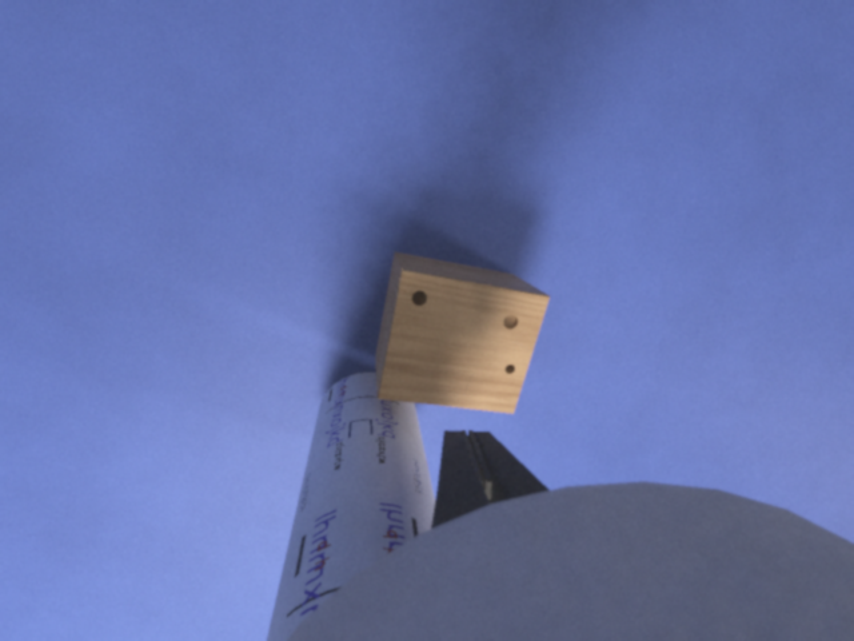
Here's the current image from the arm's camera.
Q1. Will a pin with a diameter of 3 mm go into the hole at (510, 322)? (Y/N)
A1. Y

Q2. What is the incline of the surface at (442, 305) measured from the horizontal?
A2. 0°

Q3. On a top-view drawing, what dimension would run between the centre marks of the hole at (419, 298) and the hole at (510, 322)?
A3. 40 mm

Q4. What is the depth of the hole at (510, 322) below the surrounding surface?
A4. 3 mm

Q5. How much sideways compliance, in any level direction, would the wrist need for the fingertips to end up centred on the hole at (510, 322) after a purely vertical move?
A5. 41 mm

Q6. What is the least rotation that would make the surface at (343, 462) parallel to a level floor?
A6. 90°

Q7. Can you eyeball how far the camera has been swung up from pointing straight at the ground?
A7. 20°

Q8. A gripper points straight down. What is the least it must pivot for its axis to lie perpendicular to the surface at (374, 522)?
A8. 90°

